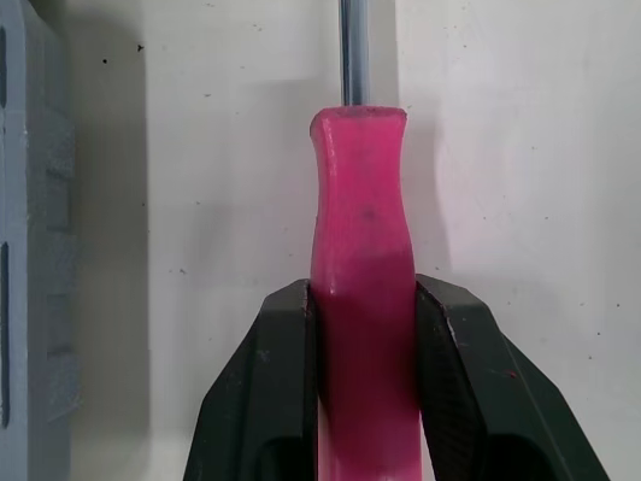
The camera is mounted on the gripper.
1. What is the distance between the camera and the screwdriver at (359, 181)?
87 mm
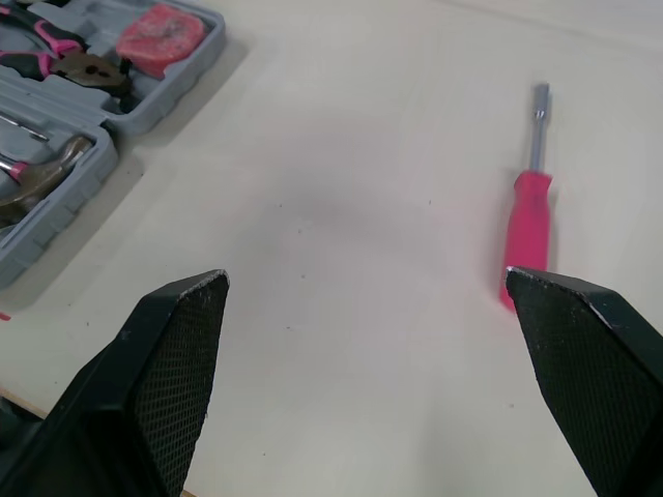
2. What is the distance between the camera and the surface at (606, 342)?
66 mm
